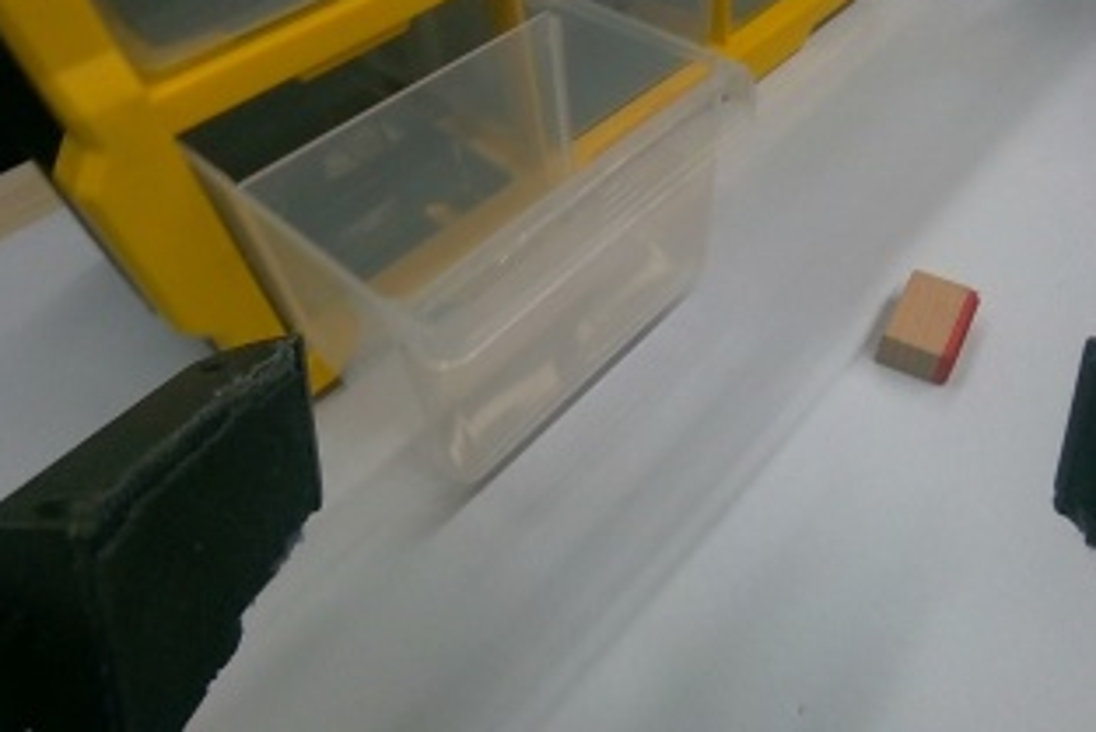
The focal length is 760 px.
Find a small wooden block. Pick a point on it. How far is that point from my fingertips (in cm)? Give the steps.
Where the fingertips would meet: at (684, 362), depth: about 11.4 cm
Small wooden block: at (922, 341), depth: about 25.5 cm
Ahead = object depth - fingertip depth = 25.5 - 11.4 = 14.1 cm
Right of the fingertips: about 9.2 cm
Down from the fingertips: about 0.2 cm
Total distance = sqrt(ahead^2 + right^2 + down^2) = sqrt(14.1^2 + 9.2^2 + 0.2^2) = 16.8 cm
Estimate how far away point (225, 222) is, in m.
0.205
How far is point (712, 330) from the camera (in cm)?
28.2
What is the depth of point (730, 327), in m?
0.283
